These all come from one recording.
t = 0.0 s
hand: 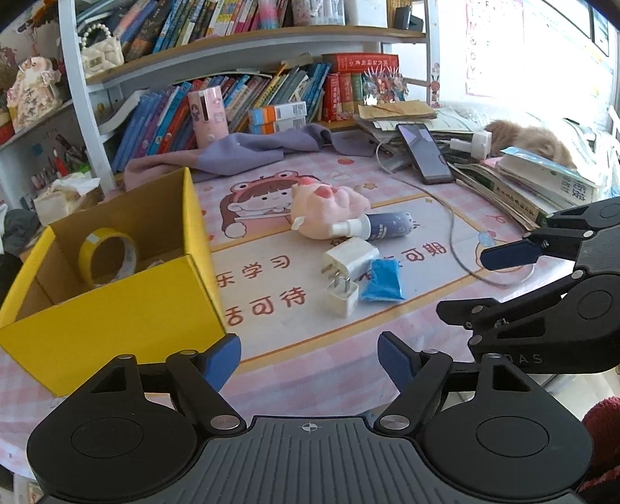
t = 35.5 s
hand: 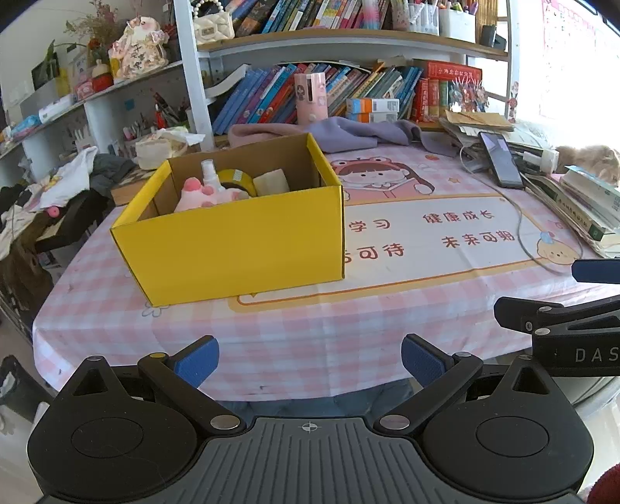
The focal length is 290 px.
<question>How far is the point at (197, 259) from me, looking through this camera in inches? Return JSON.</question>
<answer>{"estimate_in": 11.1}</answer>
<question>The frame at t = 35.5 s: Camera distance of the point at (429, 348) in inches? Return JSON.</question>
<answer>{"estimate_in": 4.3}</answer>
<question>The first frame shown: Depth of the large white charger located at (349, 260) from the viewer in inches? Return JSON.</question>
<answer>{"estimate_in": 12.4}</answer>
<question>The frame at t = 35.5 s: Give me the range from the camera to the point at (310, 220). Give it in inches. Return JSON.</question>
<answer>{"estimate_in": 10.8}</answer>
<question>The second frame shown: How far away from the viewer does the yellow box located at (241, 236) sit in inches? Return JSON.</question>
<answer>{"estimate_in": 10.7}</answer>
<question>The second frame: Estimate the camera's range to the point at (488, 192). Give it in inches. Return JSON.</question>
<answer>{"estimate_in": 19.2}</answer>
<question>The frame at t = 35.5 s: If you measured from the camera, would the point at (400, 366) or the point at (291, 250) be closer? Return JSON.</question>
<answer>{"estimate": "point at (291, 250)"}</answer>
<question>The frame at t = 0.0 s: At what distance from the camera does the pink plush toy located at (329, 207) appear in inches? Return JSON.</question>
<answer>{"estimate_in": 13.2}</answer>
